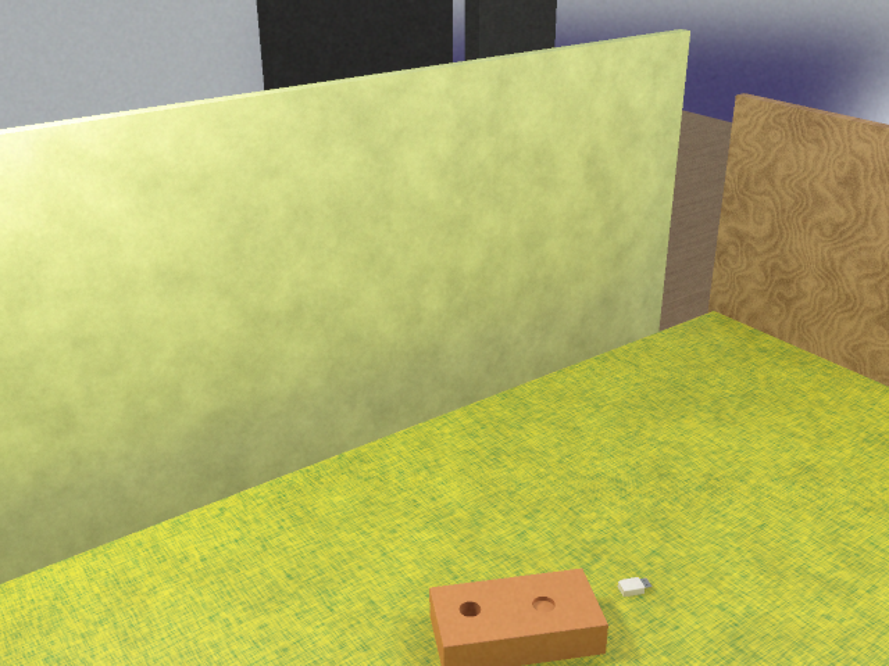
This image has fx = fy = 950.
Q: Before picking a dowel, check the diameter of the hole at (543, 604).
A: About 2.3 cm.
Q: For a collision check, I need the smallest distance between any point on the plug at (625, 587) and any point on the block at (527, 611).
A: About 4.3 cm.
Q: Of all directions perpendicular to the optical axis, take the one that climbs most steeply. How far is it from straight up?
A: About 27 deg.
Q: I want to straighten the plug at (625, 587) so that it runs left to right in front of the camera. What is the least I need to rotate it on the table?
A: About 14 deg.
